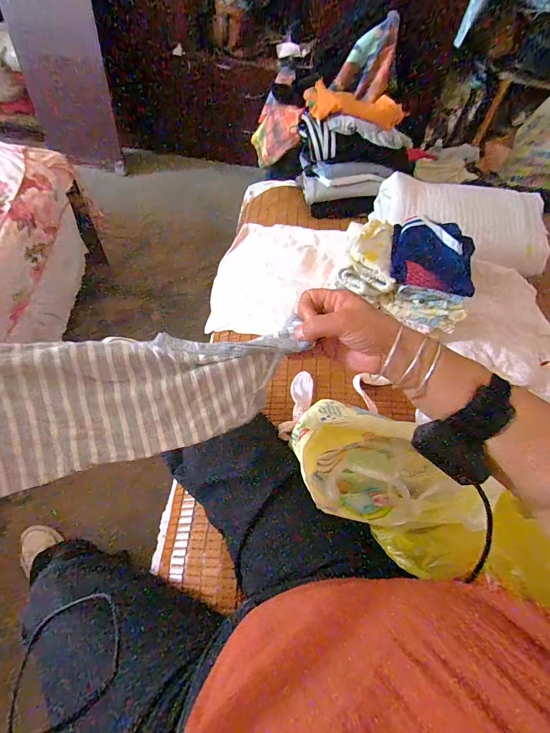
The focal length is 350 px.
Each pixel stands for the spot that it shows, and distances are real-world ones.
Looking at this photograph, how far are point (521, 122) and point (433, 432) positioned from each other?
1.819 metres

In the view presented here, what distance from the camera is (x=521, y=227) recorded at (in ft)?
3.261

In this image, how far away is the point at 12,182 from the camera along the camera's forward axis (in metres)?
1.138

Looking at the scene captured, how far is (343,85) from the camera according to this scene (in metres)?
1.095

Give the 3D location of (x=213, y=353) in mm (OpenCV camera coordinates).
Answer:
(-66, -14, 376)

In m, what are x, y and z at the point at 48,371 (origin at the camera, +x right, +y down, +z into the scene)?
(-0.220, 0.005, 0.340)

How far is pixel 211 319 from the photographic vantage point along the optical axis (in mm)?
950

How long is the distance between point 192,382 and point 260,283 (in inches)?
22.45

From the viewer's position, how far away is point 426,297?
703 millimetres

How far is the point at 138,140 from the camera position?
1575 mm

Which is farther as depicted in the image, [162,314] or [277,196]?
[162,314]

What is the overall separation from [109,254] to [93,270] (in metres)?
0.106

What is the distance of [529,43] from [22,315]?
2.624 metres

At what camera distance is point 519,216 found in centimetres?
98.3

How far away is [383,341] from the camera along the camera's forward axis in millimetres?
343

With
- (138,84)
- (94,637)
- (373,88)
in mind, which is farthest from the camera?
(138,84)

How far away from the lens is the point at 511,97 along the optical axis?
1.663 meters

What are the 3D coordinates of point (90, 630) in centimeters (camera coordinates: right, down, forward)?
(-18.3, 26.2, 34.6)

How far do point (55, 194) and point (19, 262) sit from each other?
0.318 meters

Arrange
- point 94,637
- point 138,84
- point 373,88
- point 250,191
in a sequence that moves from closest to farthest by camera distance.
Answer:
1. point 94,637
2. point 373,88
3. point 250,191
4. point 138,84

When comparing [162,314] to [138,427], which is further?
[162,314]

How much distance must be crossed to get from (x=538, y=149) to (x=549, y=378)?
3.616 feet

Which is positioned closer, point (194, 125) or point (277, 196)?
point (277, 196)
